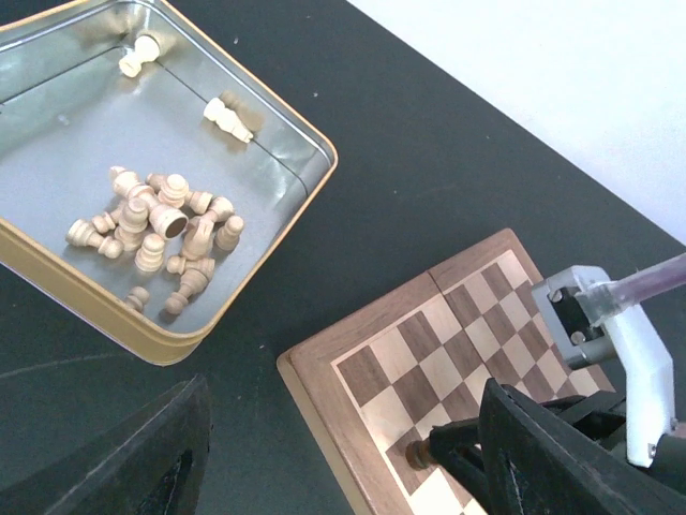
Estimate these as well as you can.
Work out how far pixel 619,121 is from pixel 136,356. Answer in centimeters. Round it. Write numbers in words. sixty-eight centimetres
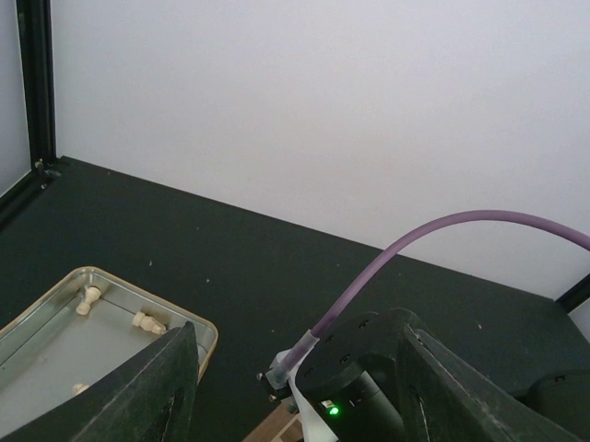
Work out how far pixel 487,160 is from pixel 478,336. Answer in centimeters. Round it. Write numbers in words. thirty-two centimetres
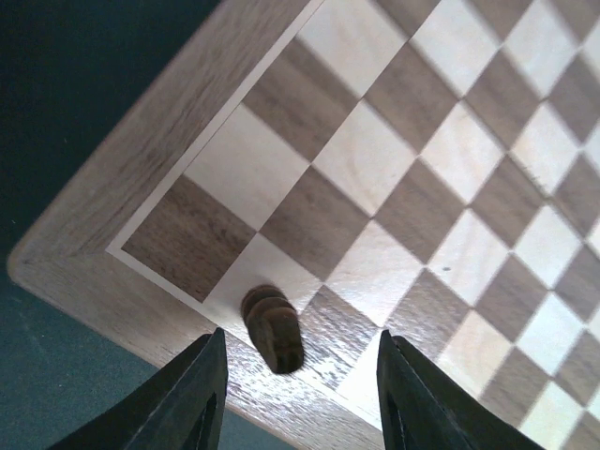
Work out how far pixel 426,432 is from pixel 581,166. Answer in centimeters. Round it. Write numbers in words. sixteen centimetres
